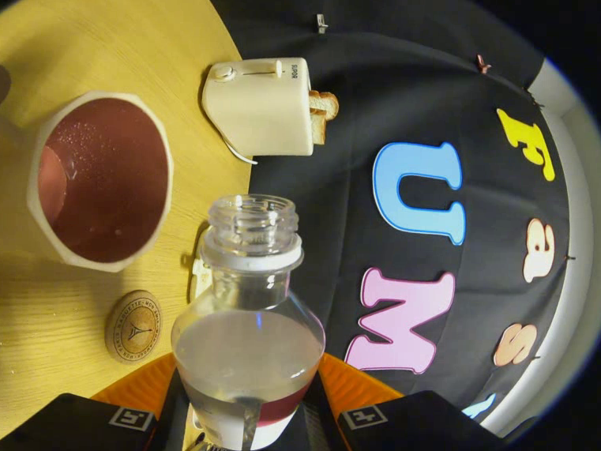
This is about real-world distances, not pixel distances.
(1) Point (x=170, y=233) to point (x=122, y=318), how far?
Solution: 5.6 inches.
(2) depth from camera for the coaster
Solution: 8.2 inches.
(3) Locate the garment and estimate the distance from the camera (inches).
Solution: I can't see the garment here.
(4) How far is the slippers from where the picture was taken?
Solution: I can't spot any slippers.
